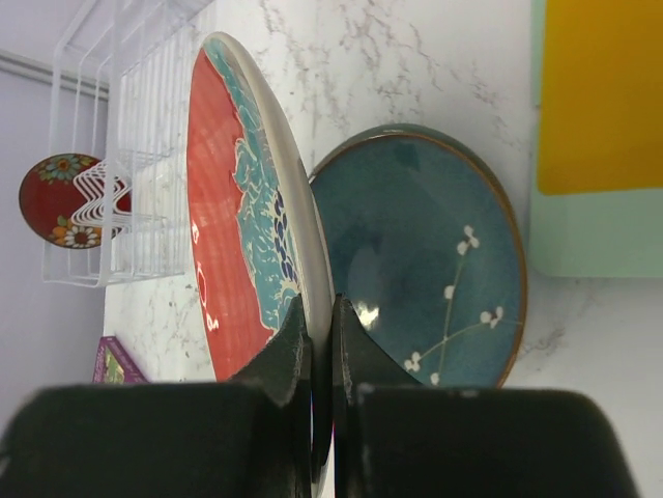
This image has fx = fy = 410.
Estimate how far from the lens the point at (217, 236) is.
I'd say 26.2 centimeters.
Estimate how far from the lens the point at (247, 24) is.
I'd say 48.9 centimeters.
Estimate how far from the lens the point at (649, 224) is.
I'd say 20.2 centimeters.
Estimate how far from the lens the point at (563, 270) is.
I'd say 22.6 centimeters.
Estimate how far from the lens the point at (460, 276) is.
I'd say 25.4 centimeters.
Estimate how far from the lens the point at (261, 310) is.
I'd say 21.6 centimeters.
